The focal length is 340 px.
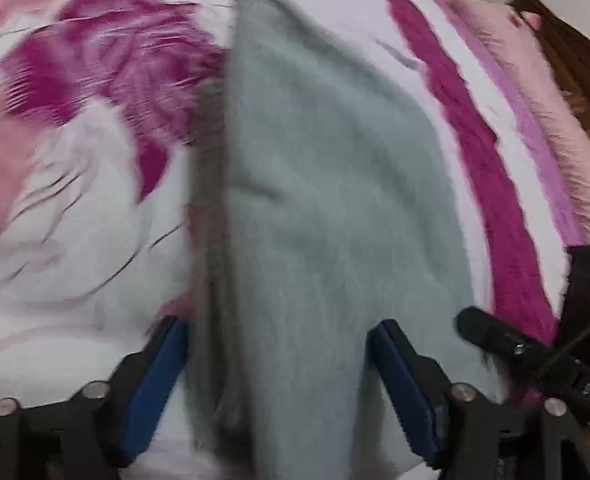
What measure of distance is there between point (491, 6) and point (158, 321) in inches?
74.39

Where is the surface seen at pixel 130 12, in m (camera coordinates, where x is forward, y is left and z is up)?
(0.131, 0.084, 0.118)

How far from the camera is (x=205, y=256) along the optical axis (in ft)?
0.374

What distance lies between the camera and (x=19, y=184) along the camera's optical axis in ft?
0.271

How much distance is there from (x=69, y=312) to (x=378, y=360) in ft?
0.333

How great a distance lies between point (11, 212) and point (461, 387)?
141 millimetres

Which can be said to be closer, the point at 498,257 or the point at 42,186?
the point at 42,186

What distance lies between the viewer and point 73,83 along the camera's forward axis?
10.2 centimetres

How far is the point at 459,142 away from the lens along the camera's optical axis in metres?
0.322

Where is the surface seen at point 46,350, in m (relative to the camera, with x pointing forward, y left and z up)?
(0.075, 0.072, -0.033)

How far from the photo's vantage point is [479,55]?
828 mm

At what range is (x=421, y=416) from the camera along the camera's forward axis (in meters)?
0.073

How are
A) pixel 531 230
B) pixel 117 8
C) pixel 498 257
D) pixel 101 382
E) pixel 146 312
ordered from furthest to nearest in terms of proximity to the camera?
pixel 531 230, pixel 498 257, pixel 117 8, pixel 146 312, pixel 101 382

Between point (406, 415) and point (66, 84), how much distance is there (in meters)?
0.164

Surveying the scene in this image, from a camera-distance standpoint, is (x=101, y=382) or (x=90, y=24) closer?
(x=101, y=382)

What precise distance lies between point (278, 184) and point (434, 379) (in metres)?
0.074

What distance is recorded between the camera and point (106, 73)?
112 millimetres

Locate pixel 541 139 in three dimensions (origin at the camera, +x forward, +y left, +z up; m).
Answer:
(0.861, -0.815, 0.323)

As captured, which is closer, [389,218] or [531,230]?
[389,218]

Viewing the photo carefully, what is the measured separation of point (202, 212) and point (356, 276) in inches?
2.37

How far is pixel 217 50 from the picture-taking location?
155 millimetres

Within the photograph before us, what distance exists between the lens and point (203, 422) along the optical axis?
9.4cm

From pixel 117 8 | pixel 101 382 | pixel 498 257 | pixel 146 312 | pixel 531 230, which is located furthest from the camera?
pixel 531 230
